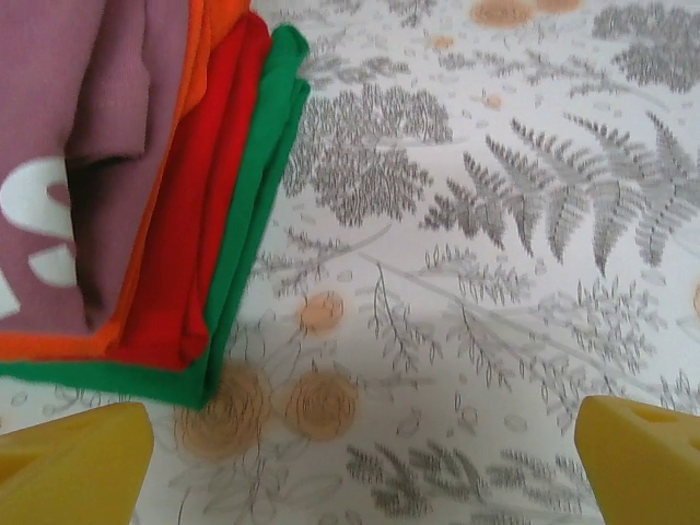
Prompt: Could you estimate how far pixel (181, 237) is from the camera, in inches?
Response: approx. 6 in

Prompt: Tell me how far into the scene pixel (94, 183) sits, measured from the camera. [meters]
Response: approx. 0.14 m

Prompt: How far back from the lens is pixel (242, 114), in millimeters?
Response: approx. 207 mm

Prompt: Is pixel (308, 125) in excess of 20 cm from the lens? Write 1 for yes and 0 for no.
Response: 1

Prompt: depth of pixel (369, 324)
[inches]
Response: approx. 7 in

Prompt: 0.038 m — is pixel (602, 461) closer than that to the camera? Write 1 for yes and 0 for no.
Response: 0

